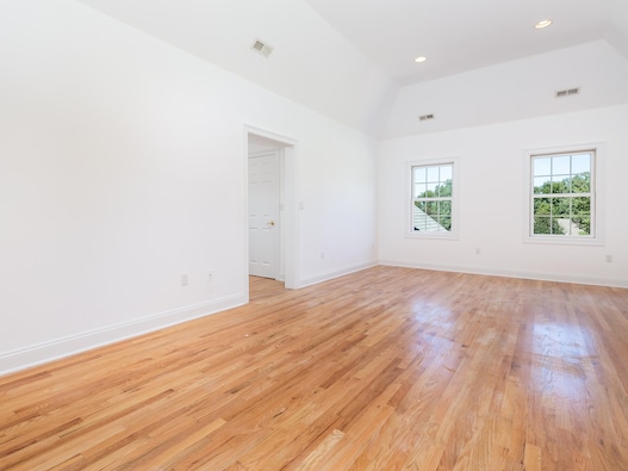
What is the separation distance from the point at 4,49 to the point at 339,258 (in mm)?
4722

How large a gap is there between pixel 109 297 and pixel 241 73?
2.72m

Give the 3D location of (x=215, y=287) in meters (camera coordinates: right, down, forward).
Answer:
(-1.09, 0.57, 3.42)

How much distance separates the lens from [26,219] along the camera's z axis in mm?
2079

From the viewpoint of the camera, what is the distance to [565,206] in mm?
5601

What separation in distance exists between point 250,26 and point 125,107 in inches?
60.4

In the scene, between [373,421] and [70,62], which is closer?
[373,421]

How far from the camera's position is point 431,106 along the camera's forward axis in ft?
19.5

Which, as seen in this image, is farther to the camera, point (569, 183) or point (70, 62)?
point (569, 183)

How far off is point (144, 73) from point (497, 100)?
5382 mm

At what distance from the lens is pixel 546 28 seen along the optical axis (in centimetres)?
402

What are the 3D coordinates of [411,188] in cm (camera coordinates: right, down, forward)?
(201, -98, 681)

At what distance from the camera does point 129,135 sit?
8.62ft

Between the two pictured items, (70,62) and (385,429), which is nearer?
(385,429)

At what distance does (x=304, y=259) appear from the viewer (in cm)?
480

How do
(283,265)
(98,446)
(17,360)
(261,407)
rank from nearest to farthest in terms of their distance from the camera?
(98,446) → (261,407) → (17,360) → (283,265)

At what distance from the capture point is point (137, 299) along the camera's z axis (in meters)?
2.72

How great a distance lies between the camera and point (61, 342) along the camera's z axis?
225 centimetres

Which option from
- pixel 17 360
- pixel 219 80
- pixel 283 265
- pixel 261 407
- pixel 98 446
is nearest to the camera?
pixel 98 446

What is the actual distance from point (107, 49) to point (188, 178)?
121 cm

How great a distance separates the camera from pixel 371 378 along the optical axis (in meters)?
2.09

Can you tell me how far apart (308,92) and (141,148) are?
2.59m

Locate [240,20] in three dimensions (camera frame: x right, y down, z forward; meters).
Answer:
(-0.74, -2.11, 3.08)
